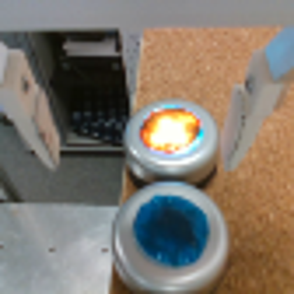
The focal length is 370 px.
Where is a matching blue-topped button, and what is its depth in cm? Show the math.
Pixel: (173, 232)
Edge pixels: (134, 231), (208, 231)
Apparent span = 208 - 134 = 74 px
True span ≈ 4.1 cm
Depth = focal length × true span / apparent span = 370 × 4.1 / 74 = 20.5 cm
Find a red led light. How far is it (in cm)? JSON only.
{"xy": [176, 134], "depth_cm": 25.5}
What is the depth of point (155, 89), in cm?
34.4
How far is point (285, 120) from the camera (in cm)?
30.9
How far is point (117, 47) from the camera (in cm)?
157.8
